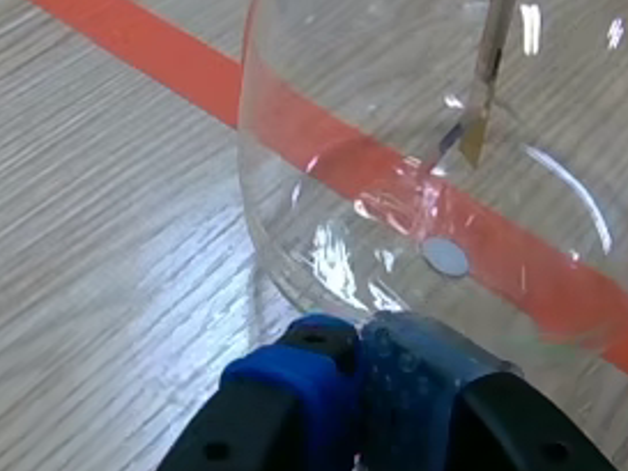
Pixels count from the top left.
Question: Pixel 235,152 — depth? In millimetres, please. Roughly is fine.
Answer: 229

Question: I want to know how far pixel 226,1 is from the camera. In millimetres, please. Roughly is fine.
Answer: 271

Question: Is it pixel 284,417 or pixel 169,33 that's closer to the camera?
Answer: pixel 284,417

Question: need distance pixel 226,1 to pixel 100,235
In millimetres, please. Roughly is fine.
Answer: 94

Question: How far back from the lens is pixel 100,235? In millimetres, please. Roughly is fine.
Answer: 211

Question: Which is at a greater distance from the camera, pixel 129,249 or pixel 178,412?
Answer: pixel 129,249

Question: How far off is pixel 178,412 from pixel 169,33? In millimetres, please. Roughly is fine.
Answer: 124

